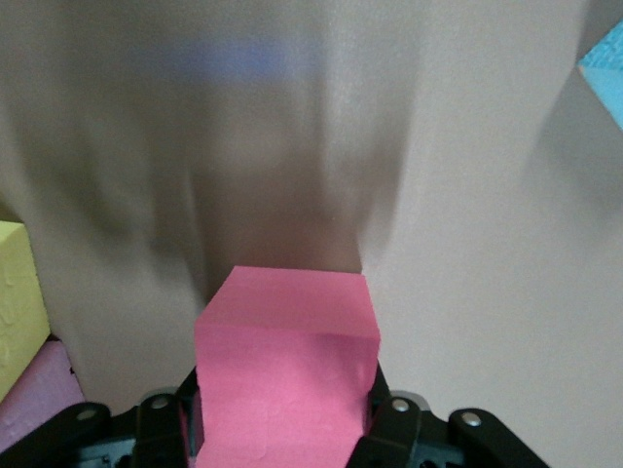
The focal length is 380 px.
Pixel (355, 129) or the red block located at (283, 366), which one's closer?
The nearer one is the red block located at (283, 366).
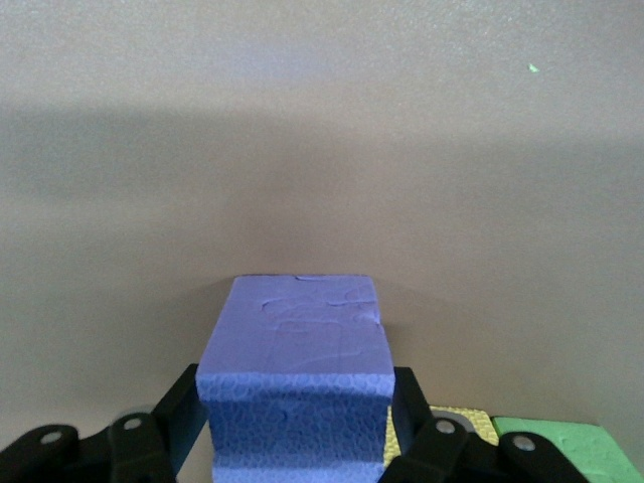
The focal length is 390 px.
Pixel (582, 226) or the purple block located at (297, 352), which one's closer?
The nearer one is the purple block located at (297, 352).
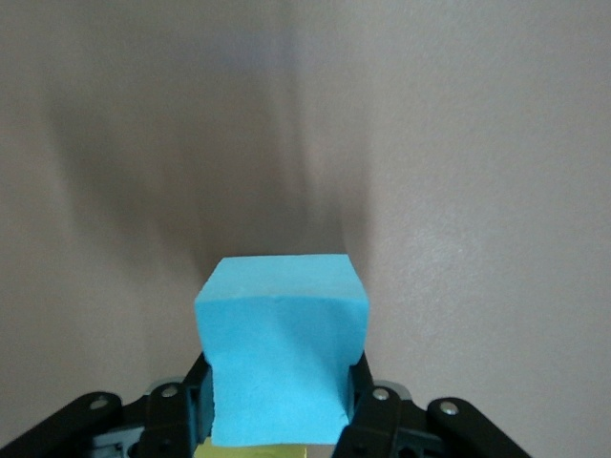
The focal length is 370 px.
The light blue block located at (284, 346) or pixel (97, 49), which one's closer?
The nearer one is the light blue block located at (284, 346).
